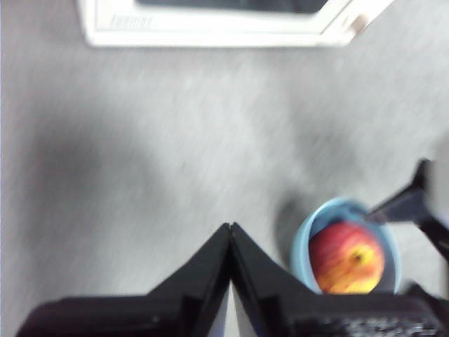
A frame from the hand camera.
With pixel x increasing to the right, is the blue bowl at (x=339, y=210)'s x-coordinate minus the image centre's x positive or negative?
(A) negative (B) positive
(B)
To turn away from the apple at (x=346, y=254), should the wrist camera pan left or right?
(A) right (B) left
(B)
